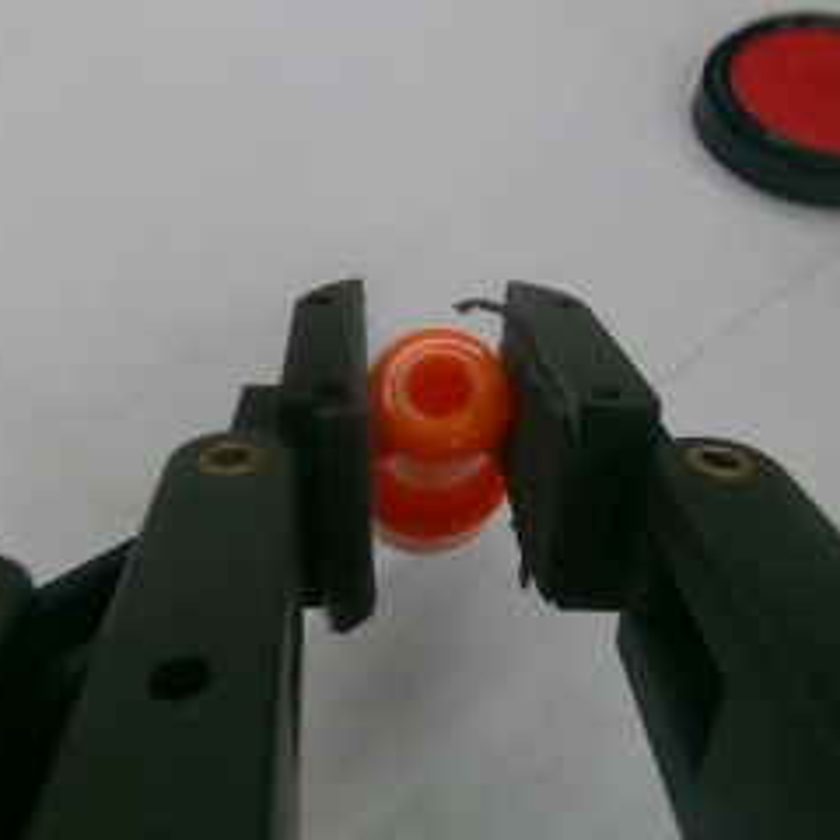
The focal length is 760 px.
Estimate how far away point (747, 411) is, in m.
0.171
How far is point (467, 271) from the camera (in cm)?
19.2
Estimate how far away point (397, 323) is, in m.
0.183
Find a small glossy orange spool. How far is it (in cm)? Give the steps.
Position in the image: (439, 390)
Opposite edges: (439, 330), (439, 551)
Span in the image = 551 - 330 = 221 px
Physical span ~ 3.2 cm
Depth = focal length * physical span / span in the image = 760 * 3.2 / 221 = 11.0 cm
